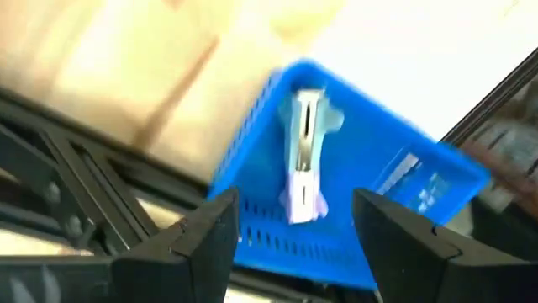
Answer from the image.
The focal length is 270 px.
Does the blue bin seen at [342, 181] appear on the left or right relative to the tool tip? right
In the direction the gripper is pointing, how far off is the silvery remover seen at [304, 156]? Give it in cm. approximately 6.3 cm
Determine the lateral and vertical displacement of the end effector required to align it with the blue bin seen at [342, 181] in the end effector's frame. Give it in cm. right by 4.6 cm, down by 3.9 cm
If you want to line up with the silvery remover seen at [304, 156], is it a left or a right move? right
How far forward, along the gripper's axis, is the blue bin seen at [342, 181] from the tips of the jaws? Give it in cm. approximately 10.0 cm
